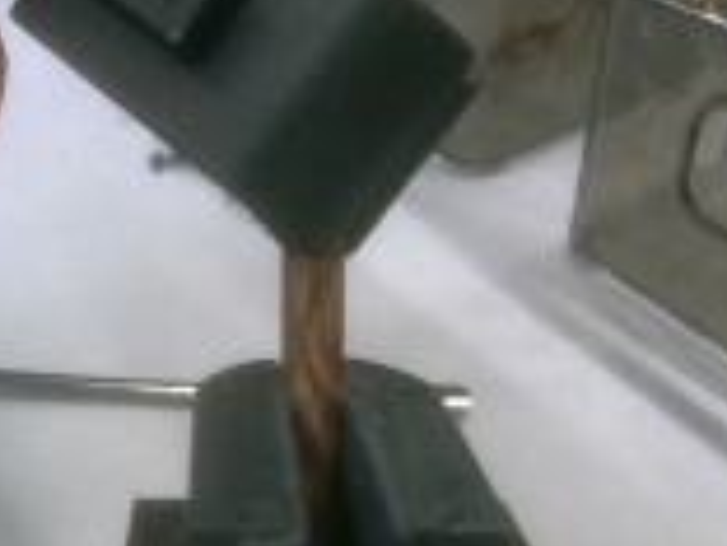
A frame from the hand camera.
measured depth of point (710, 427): 23.9 centimetres
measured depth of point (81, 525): 21.3 centimetres
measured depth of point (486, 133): 31.1 centimetres
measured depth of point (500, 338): 26.1 centimetres
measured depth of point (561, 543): 21.2 centimetres
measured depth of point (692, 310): 26.0 centimetres
